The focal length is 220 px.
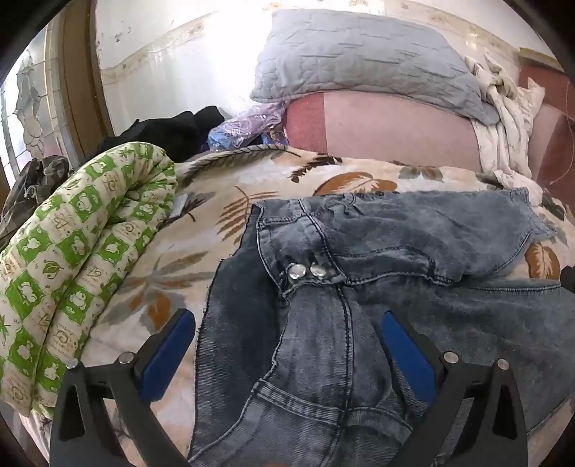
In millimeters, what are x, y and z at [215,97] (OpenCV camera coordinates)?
(-272, -573, 665)

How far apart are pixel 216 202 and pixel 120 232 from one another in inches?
6.80

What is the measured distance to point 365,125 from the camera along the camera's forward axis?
16.85 inches

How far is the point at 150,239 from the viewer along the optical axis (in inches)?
11.71

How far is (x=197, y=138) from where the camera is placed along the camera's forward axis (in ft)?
1.83

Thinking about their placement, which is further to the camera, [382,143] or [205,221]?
[382,143]

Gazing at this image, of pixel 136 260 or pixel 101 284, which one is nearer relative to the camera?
pixel 101 284

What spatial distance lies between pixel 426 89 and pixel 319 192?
0.39 meters

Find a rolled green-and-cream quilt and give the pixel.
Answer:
[72, 252]

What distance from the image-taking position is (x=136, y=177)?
0.906ft

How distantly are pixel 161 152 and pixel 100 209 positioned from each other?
6.24 inches

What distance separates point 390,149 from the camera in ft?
1.43

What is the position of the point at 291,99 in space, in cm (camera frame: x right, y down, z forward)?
(1.2, -37.3, 46.4)

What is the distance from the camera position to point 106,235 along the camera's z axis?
0.759ft

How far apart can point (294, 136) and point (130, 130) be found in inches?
16.66

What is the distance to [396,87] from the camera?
365mm

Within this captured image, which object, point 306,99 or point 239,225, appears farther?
point 306,99

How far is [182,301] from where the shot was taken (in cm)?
21.2
